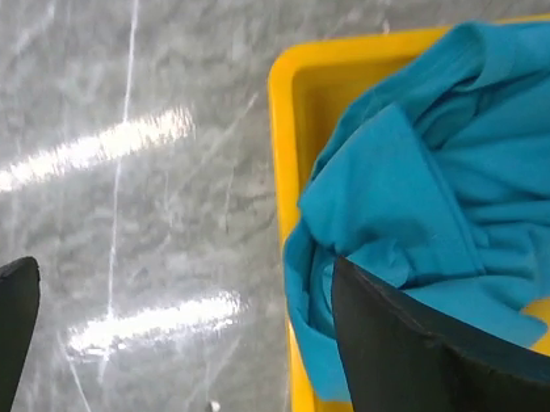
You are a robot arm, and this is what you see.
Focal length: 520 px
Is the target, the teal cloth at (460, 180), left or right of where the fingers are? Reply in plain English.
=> Relative to the gripper, the teal cloth at (460, 180) is on the right.
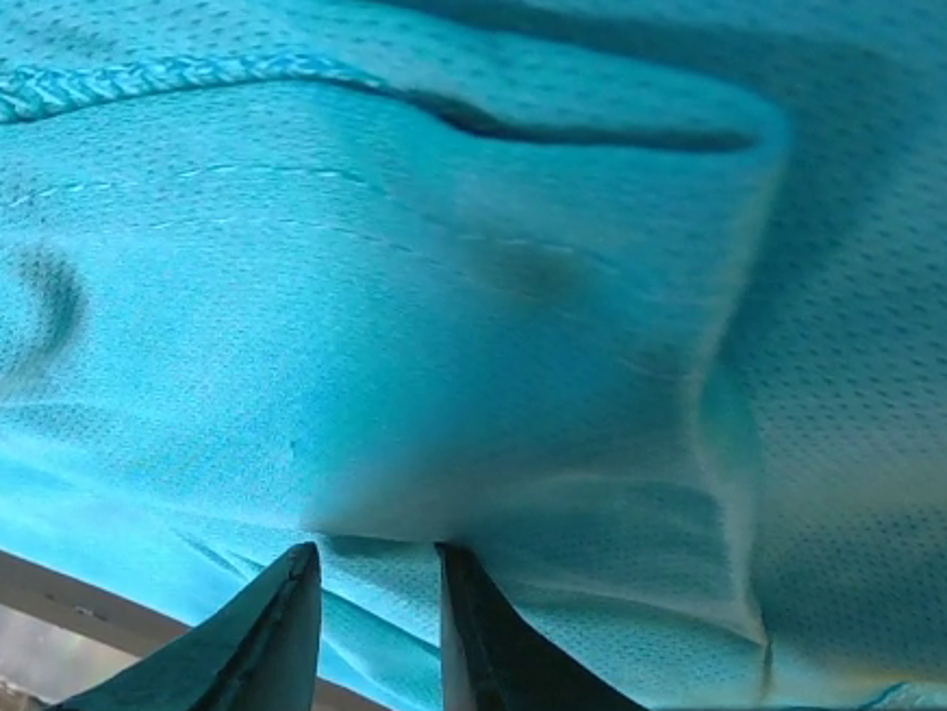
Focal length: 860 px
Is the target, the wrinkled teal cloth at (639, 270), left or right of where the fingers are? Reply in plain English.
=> Relative to the gripper, the wrinkled teal cloth at (639, 270) is on the right.
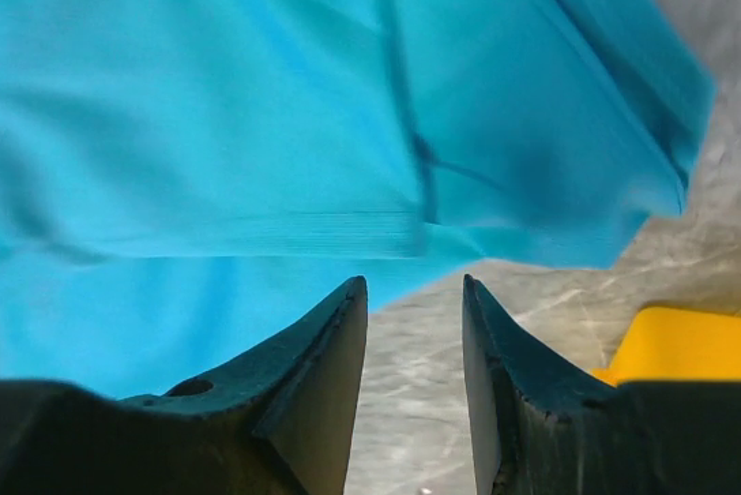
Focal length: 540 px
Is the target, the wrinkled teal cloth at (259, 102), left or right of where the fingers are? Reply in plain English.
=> Relative to the gripper, the wrinkled teal cloth at (259, 102) is on the left.
